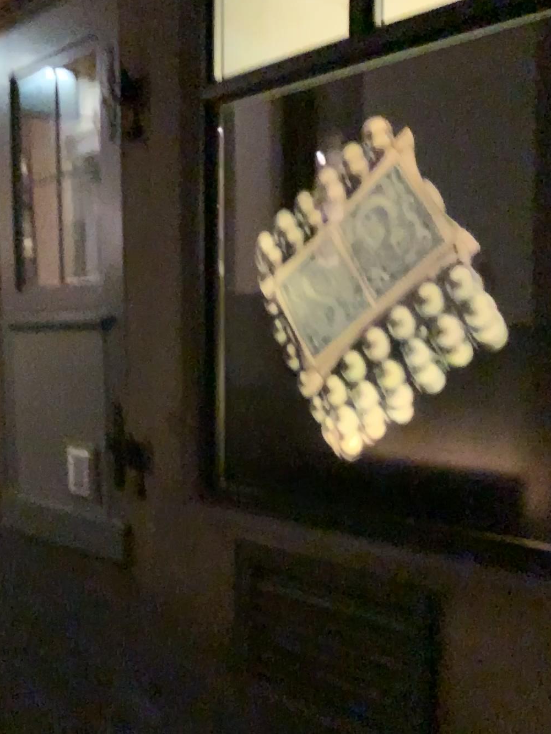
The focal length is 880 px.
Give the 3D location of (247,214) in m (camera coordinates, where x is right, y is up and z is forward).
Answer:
(-0.08, 0.43, 2.54)

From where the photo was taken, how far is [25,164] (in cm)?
339

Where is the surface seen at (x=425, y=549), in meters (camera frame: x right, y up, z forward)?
(0.35, -0.43, 2.06)

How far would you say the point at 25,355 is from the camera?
3402 millimetres

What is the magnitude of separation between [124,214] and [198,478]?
902 millimetres

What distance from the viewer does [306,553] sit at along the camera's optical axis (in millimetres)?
2235

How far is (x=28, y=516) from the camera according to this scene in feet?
11.1

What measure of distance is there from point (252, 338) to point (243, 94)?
0.69 meters

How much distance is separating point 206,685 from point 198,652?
0.11 m

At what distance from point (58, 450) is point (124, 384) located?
0.49m

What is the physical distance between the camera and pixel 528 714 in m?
1.78

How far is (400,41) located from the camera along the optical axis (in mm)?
2062

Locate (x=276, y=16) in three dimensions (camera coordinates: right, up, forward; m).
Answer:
(0.00, 1.04, 2.67)

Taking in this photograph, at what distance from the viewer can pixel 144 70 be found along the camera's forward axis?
9.10 feet

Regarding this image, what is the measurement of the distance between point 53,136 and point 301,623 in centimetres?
202

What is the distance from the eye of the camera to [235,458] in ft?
8.61

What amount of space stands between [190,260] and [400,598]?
118 centimetres

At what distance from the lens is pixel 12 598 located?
2959 millimetres
